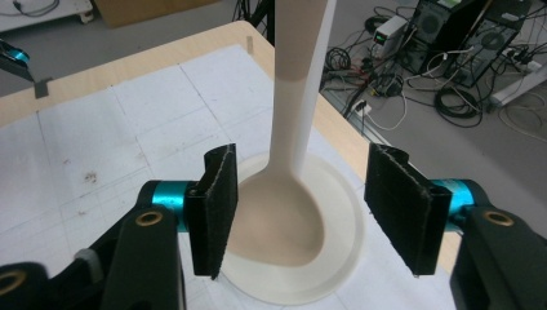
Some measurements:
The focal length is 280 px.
In this picture, how far from the camera is the spot at pixel column 241, row 289?
(A) 1.1 feet (B) 0.7 feet
-> (A)
Estimate the distance that separates the spot at pixel column 425, row 185 and the spot at pixel column 139, row 13.
(A) 2.1 feet (B) 3.8 feet (C) 1.2 feet (D) 6.7 feet
-> (D)
How far away from the viewer does the spot at pixel column 425, row 185 sit?
(A) 0.1 feet (B) 0.2 feet
-> (B)
From where the camera stands, is the spot at pixel column 196, row 221 or the spot at pixel column 139, row 13 closer?
(A) the spot at pixel column 139, row 13 (B) the spot at pixel column 196, row 221
-> (B)
